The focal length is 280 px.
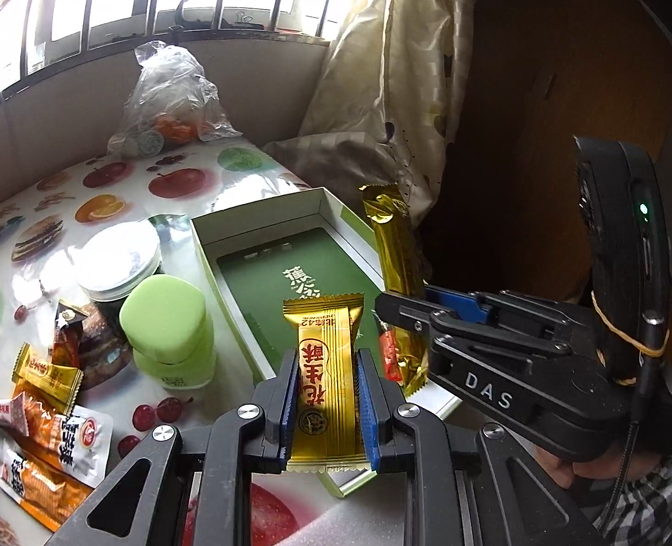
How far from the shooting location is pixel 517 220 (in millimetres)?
712

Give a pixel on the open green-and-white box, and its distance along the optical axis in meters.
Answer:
(263,262), 0.253 meters

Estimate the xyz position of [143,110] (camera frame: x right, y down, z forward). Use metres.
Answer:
(-0.301, -0.265, 0.315)

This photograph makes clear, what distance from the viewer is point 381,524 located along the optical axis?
0.396 ft

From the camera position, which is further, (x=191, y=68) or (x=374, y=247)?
(x=191, y=68)

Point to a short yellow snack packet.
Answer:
[324, 368]

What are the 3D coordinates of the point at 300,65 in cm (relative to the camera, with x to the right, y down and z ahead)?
(-8.2, -52.1, 56.1)

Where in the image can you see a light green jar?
(166, 331)

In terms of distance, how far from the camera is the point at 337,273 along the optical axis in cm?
26.1

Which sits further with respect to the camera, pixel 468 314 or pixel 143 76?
pixel 143 76

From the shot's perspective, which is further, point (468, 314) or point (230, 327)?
point (230, 327)

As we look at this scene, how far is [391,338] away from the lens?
206mm

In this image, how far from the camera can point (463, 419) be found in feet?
0.598

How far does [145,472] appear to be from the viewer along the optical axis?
47 mm

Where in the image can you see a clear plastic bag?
(171, 102)

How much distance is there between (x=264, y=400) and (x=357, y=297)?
0.216 feet

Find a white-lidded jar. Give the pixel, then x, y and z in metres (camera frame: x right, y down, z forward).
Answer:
[118, 262], at (-0.145, -0.009, 0.148)

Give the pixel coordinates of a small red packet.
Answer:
(390, 359)

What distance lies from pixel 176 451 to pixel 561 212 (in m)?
0.905

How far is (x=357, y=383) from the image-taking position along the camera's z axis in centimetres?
10.4

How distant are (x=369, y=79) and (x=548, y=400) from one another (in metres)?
0.746

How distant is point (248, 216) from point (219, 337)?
123 mm

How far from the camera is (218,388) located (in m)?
0.168
